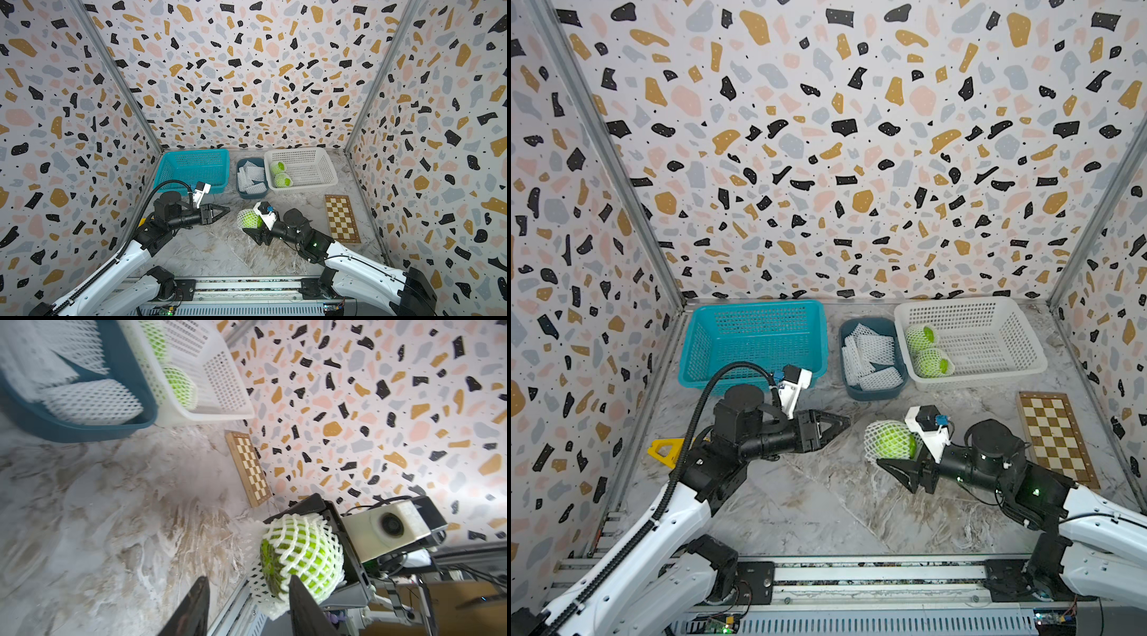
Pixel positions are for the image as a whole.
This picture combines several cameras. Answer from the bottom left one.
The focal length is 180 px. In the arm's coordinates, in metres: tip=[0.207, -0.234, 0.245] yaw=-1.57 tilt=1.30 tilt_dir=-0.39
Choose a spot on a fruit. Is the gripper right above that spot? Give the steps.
Fruit: at (301, 555)
Going straight down, the gripper lands at: (86, 605)
Error right in the image ≈ 0.057 m
Error up in the image ≈ 0.026 m
Image right, in the arm's axes = (cos(yaw), sin(yaw)) = (cos(-1.57), sin(-1.57)) = (0.001, -1.000)
Image up, in the arm's axes = (-sin(yaw), cos(yaw)) = (1.000, 0.001)
Move = error right × image right + error up × image up = 0.057 × (0.001, -1.000) + 0.026 × (1.000, 0.001) = (0.026, -0.057) m
Goal = tip + move = (0.207, -0.234) + (0.026, -0.057) = (0.233, -0.291) m
Distance to move = √(0.026² + (-0.057)²) = 0.063 m
Lined up (within 0.02 m)? 0.063 ≥ 0.02, so no
